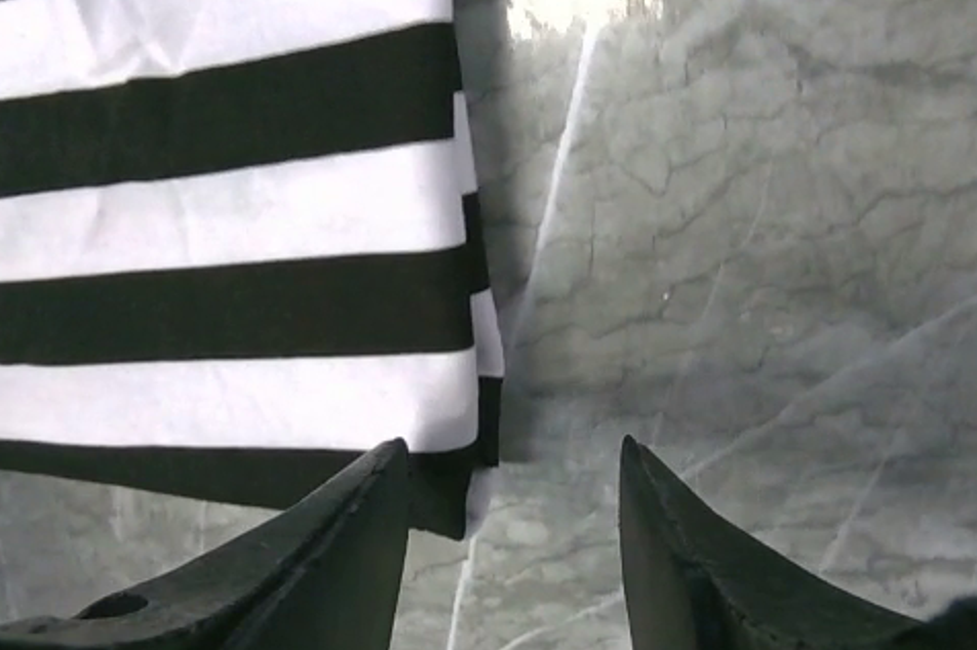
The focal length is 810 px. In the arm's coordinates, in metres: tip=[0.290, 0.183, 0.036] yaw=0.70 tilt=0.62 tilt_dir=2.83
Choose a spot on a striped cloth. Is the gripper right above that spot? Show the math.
Striped cloth: at (179, 259)
Spot straight below the gripper: (556, 412)
Error right in the image: about -0.075 m
Error up in the image: about 0.032 m
Image right, in the arm's axes = (cos(yaw), sin(yaw)) = (cos(0.70), sin(0.70)) = (0.765, 0.644)
Image up, in the arm's axes = (-sin(yaw), cos(yaw)) = (-0.644, 0.765)
Move = error right * image right + error up * image up = -0.075 * (0.765, 0.644) + 0.032 * (-0.644, 0.765) = (-0.078, -0.024) m
New position = tip + move = (0.290, 0.183) + (-0.078, -0.024) = (0.212, 0.159) m
Length of the move = sqrt((-0.078)^2 + (-0.024)^2) = 0.082 m
Lined up (within 0.02 m)? 0.082 >= 0.02, so no
